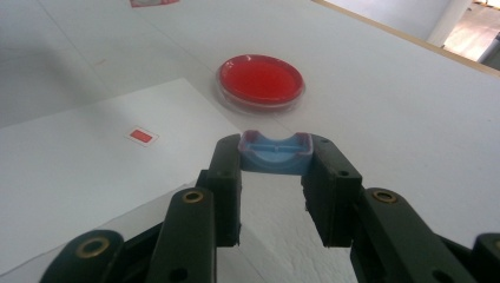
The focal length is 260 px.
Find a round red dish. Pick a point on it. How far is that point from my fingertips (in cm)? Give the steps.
Where the fingertips would meet: at (269, 156), depth: about 11.2 cm
Round red dish: at (260, 79), depth: about 22.7 cm
Ahead = object depth - fingertip depth = 22.7 - 11.2 = 11.5 cm
Right of the fingertips: about 0.1 cm
Down from the fingertips: about -6.1 cm
Distance = sqrt(ahead^2 + right^2 + down^2) = sqrt(11.5^2 + 0.1^2 + (-6.1)^2) = 13.0 cm
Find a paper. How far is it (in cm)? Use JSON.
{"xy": [80, 173], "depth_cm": 15.3}
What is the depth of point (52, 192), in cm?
14.3
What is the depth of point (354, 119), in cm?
22.4
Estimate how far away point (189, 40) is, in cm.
29.2
